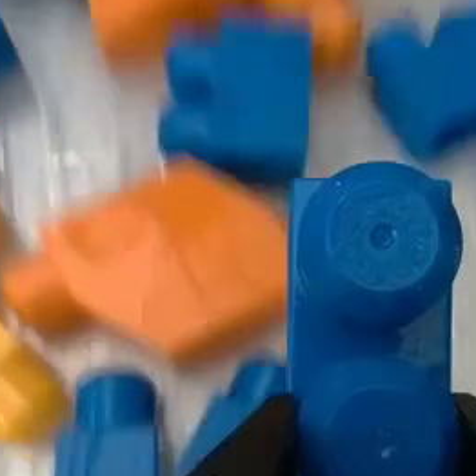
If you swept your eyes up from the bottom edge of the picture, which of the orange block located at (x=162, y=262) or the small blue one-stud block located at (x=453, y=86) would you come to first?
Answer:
the orange block
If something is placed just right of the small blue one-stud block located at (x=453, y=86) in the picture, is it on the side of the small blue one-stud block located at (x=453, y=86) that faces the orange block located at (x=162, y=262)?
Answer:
no
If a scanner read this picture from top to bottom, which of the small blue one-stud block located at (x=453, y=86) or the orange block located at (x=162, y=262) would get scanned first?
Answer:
the small blue one-stud block
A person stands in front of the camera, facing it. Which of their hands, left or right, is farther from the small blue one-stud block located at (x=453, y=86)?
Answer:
right
